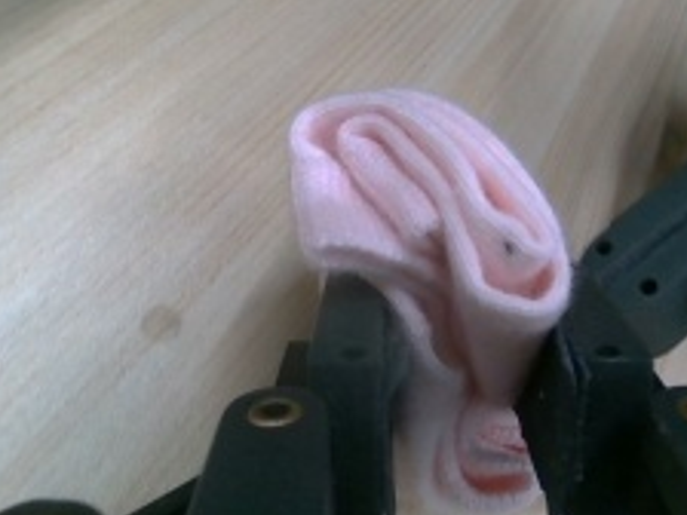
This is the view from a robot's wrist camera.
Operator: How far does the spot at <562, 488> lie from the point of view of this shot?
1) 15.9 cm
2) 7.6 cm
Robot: 2
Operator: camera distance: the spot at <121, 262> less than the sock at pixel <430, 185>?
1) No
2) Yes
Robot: 1
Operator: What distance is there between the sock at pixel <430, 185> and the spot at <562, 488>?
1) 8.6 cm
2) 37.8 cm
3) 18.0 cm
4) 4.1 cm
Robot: 4
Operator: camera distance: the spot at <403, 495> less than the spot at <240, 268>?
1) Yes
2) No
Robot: 1
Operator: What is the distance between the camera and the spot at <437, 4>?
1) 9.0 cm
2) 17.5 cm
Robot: 2
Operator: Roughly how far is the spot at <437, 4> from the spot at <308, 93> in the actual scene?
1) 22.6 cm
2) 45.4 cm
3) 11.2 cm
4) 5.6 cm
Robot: 4
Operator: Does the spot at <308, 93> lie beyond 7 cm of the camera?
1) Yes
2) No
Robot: 1
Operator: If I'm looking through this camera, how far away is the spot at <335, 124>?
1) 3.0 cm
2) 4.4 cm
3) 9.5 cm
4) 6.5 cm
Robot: 3
